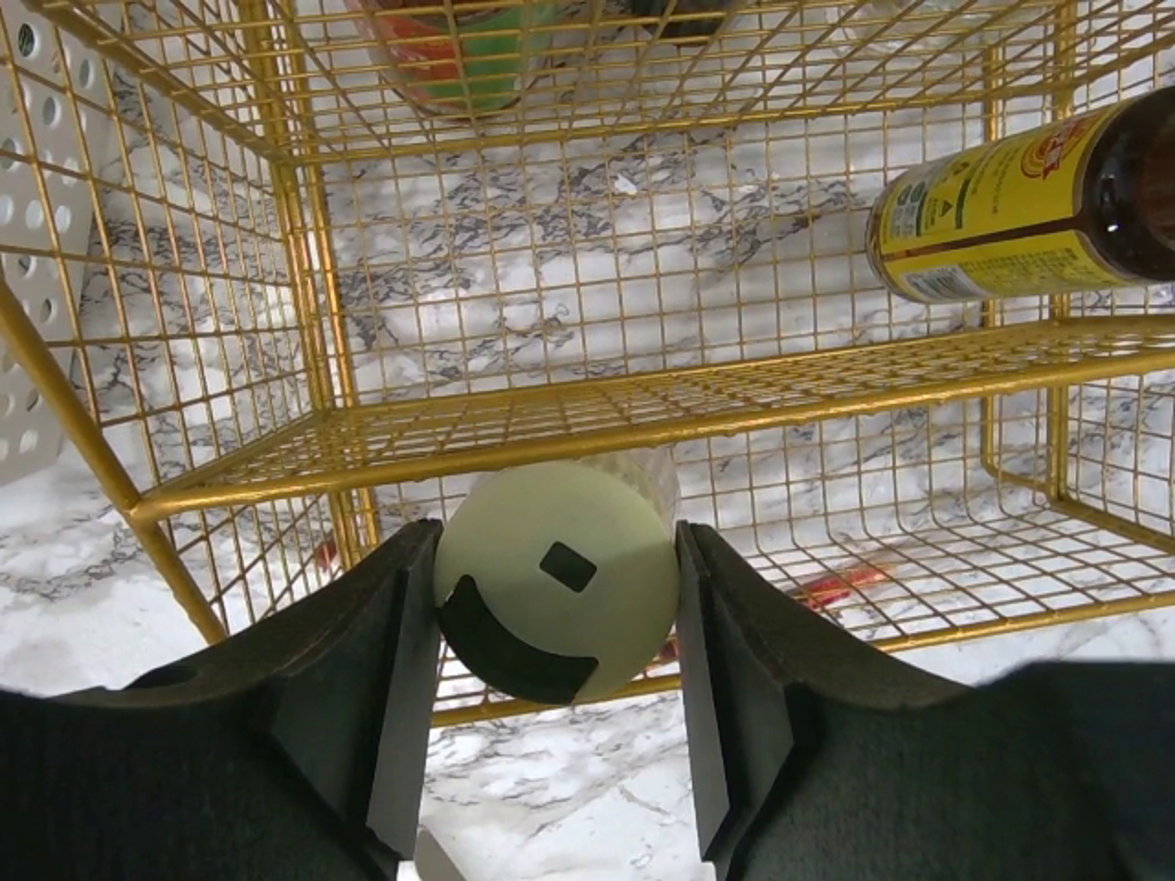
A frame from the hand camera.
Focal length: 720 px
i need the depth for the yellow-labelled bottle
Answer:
Around 0.154 m.
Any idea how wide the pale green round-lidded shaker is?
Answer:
That'd be about 0.043 m.
